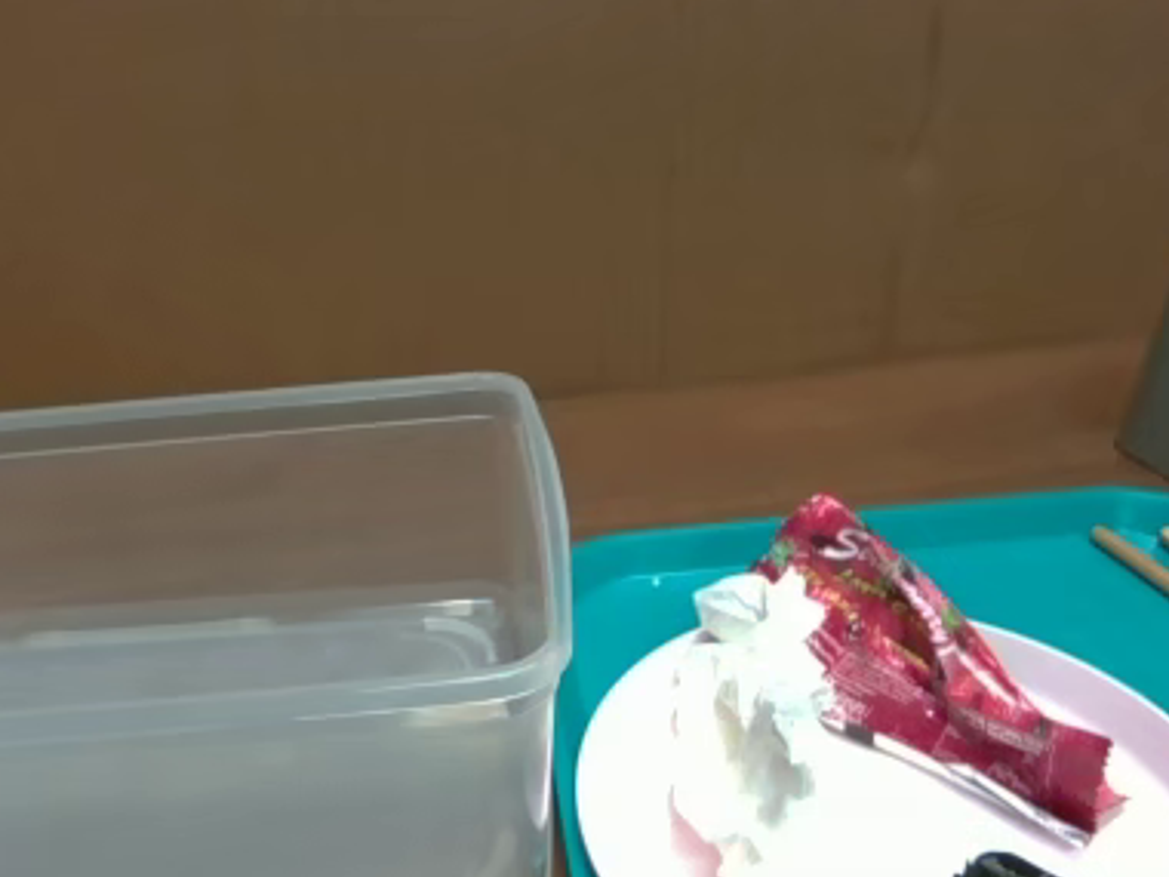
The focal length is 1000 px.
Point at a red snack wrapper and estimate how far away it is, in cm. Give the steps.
Pixel: (927, 693)
Opposite edges: (772, 550), (1088, 834)
Size in pixels = √((1088 - 772)² + (834 - 550)²) = 425 px
Actual size ≈ 12.7 cm
Distance from the camera = focal length · actual size / size in pixels = 1000 · 12.7 / 425 = 29.9 cm
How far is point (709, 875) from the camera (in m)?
0.286
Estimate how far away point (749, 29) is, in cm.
52.6
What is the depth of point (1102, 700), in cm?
31.8
